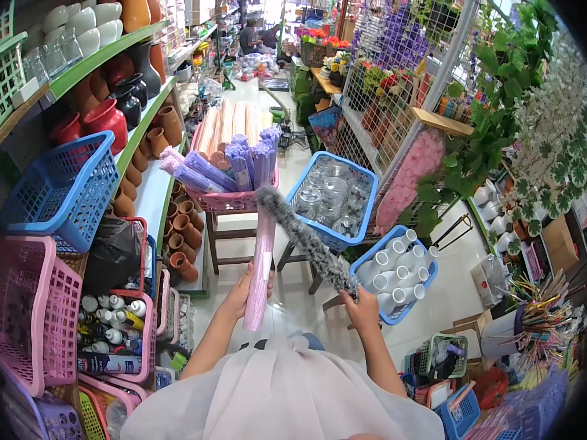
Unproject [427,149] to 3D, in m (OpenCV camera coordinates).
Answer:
(0.550, -0.280, 0.764)

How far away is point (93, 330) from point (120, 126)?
2.143 feet

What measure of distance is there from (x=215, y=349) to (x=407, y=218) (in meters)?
1.309

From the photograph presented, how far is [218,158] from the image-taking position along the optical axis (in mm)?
701

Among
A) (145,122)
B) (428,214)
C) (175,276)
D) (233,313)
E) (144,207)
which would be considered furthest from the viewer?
(428,214)

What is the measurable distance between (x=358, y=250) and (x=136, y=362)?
61.29 inches

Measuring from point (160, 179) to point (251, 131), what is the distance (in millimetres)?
593

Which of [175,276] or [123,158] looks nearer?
[123,158]

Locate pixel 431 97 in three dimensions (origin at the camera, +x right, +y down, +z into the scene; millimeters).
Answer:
(529, -454, 636)

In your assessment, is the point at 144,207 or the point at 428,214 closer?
the point at 144,207

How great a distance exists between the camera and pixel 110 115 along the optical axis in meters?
0.437

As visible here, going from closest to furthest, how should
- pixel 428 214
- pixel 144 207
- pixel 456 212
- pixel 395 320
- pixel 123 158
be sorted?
1. pixel 123 158
2. pixel 395 320
3. pixel 144 207
4. pixel 428 214
5. pixel 456 212

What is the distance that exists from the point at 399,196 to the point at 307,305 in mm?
885

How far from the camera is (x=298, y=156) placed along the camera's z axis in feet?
7.263

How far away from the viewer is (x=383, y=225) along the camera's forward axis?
43.50 inches

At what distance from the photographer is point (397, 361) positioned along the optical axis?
133.4 centimetres

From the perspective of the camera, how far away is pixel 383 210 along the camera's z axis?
1058 mm

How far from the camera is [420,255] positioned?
85.6 centimetres

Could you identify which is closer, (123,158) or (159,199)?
(123,158)

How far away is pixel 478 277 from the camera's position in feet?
5.081

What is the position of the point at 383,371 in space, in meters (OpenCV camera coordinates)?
(0.193, 0.313, 0.362)

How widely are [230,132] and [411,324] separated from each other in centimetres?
180.7

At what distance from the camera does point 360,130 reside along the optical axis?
1340 millimetres
